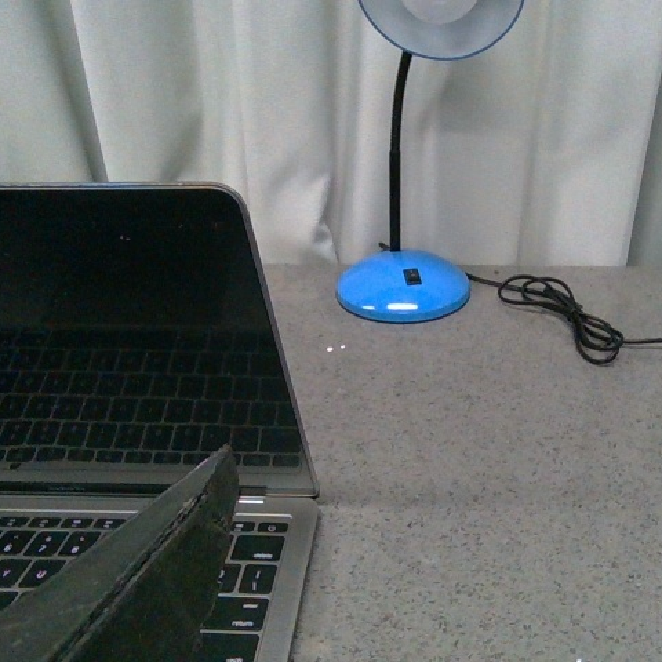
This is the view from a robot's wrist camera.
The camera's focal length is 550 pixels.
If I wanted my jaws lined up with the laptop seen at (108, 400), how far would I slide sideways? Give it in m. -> Left: 0.163 m
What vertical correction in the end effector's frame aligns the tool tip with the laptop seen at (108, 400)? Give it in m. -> Down: 0.100 m
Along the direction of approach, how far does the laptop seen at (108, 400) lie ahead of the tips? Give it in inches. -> 6.0 in
